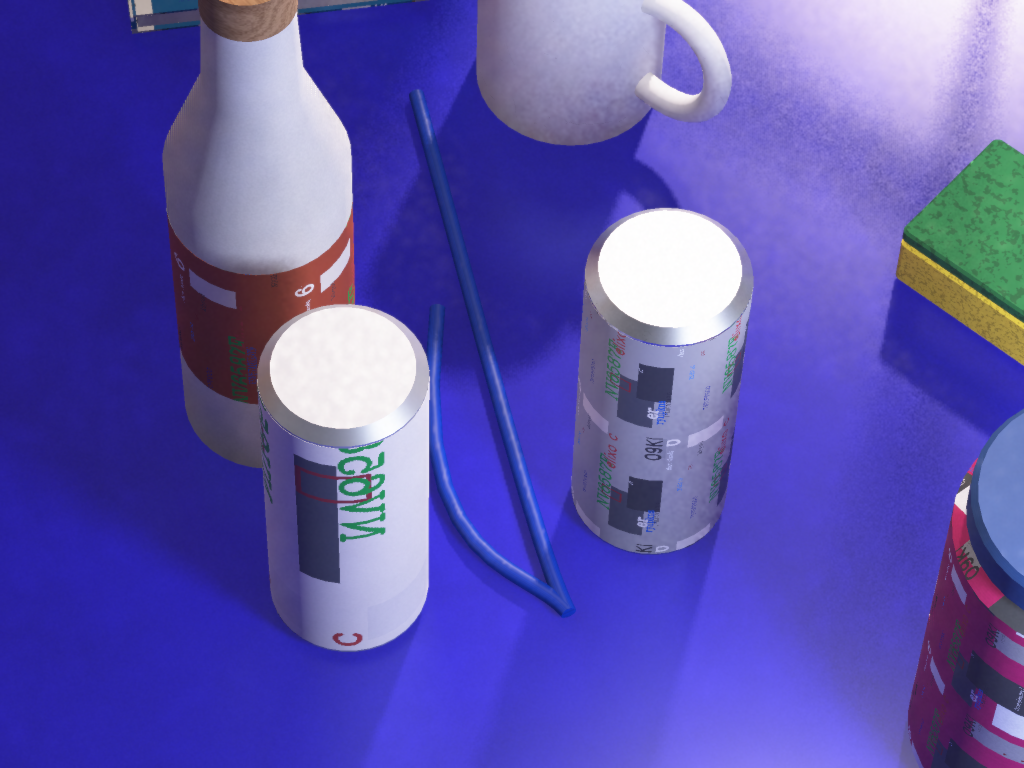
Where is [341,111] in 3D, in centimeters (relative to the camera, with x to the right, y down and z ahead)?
(-6.3, -10.0, 137.5)

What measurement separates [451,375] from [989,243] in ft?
0.64

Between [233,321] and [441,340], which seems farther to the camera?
[441,340]

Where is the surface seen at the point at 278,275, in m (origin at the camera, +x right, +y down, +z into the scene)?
(-0.074, -0.035, 1.194)

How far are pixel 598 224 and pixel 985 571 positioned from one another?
0.931 ft

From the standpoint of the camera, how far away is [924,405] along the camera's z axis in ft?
4.29

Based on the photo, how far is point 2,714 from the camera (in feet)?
4.04

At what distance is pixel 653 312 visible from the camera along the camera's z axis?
3.821ft

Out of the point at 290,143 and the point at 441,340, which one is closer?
the point at 290,143

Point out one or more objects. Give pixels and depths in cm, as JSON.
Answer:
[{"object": "can", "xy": [659, 379], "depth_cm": 117.9}, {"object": "mug", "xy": [591, 66], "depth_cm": 133.1}]

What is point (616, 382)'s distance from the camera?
118.9 cm

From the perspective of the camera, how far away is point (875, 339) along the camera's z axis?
1324 millimetres

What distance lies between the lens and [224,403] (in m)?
1.26

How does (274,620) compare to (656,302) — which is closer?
(656,302)

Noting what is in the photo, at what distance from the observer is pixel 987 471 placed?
1.12 metres

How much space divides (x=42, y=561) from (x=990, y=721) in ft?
1.08

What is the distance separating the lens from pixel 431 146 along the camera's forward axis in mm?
1360

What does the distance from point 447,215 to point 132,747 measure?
23.7cm
